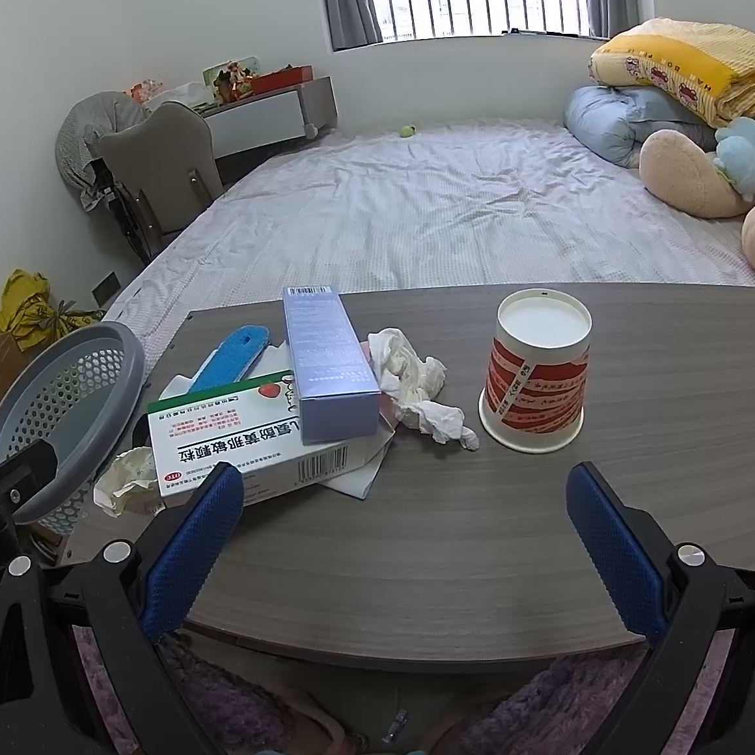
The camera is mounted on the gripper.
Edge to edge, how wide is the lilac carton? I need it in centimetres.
4.3
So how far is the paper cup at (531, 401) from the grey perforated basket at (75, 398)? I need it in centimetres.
56.7
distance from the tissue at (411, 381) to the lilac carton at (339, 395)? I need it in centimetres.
7.2
